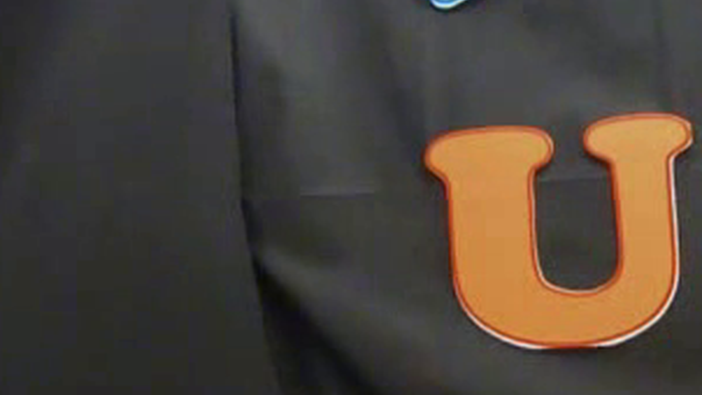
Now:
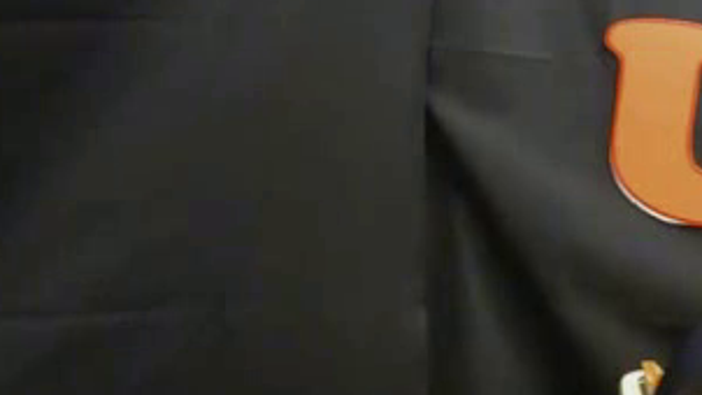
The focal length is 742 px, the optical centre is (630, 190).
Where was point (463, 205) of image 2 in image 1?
[323, 353]
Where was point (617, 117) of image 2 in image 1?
[453, 245]
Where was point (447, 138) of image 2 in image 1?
[285, 295]
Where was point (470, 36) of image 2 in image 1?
[289, 173]
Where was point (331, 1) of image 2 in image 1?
[129, 164]
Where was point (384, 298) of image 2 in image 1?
out of view
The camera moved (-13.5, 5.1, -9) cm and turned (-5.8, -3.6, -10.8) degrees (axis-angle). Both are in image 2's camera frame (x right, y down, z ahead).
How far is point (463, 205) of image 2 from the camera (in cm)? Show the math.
In image 1: (323, 353)
Lens distortion: too large to triangulate
Depth by eye ≈ 99.3 cm
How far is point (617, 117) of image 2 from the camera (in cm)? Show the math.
In image 1: (453, 245)
Lens distortion: too large to triangulate
Depth by eye ≈ 95.7 cm
